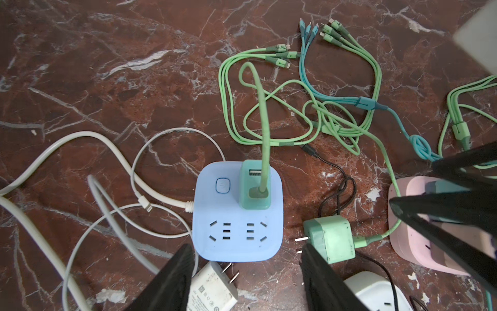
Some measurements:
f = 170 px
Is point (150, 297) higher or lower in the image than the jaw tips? lower
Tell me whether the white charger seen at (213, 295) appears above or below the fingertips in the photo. below
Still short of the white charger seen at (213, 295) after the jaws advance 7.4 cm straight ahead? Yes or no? no
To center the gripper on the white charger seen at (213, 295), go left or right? left
